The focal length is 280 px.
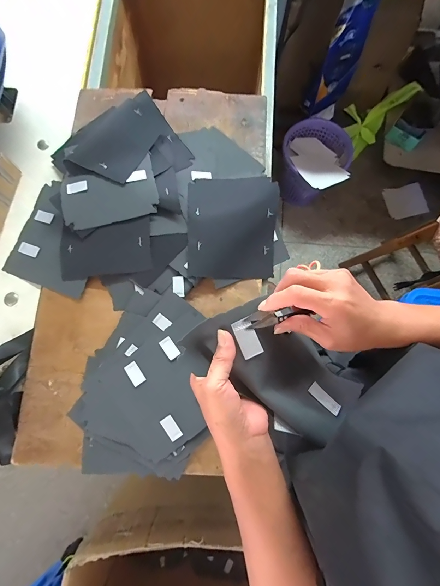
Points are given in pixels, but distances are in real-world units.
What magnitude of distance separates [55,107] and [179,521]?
990mm

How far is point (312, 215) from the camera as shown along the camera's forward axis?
1.423 meters

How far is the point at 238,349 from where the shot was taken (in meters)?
0.265

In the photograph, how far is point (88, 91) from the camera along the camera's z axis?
0.607 m

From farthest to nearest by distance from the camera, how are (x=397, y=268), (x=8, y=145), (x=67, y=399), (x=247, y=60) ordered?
(x=397, y=268)
(x=247, y=60)
(x=8, y=145)
(x=67, y=399)

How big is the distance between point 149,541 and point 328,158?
147.7cm

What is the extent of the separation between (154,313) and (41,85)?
1.900 ft

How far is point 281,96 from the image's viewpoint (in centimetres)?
154.5

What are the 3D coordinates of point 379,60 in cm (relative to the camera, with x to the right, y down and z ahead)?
(71.9, -105.0, 125.9)

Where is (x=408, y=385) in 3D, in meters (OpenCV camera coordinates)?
(0.149, 0.073, 0.220)

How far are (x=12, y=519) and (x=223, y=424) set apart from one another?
150.7cm

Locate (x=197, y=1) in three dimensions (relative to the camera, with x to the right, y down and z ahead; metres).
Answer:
(-0.070, -0.893, 0.855)

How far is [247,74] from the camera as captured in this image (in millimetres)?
965

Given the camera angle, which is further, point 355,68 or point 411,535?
point 355,68

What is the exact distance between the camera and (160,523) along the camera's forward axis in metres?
0.664

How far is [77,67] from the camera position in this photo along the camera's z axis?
2.063 feet

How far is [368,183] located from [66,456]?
66.23 inches

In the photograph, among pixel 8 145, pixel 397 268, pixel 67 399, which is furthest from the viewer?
pixel 397 268

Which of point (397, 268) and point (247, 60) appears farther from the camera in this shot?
point (397, 268)

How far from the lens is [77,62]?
0.634 metres

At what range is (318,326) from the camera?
0.265 meters

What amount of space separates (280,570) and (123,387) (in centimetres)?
30.5

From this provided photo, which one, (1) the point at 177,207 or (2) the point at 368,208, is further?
(2) the point at 368,208
